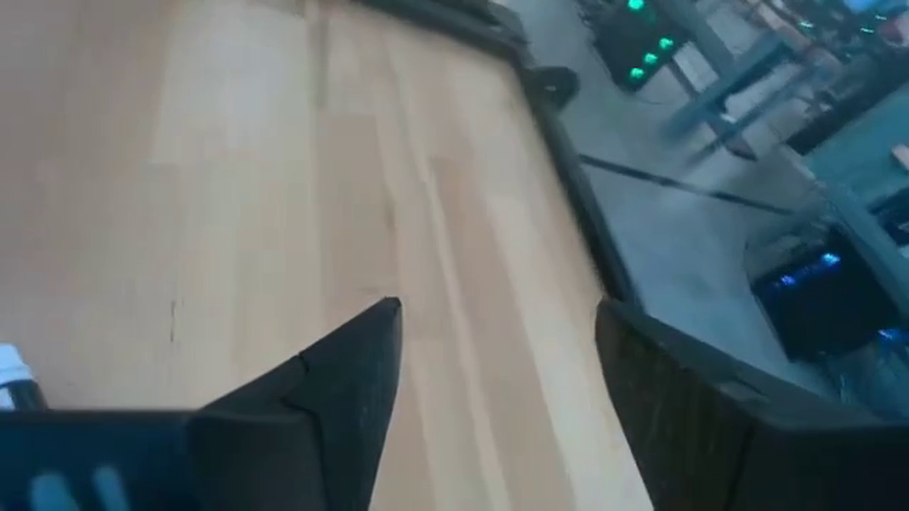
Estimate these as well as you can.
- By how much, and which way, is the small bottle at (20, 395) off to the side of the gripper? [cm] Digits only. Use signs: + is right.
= -16.6
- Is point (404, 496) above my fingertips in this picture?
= no
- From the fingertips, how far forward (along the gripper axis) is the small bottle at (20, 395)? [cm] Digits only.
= 3.9
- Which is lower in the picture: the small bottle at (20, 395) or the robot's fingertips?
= the small bottle at (20, 395)
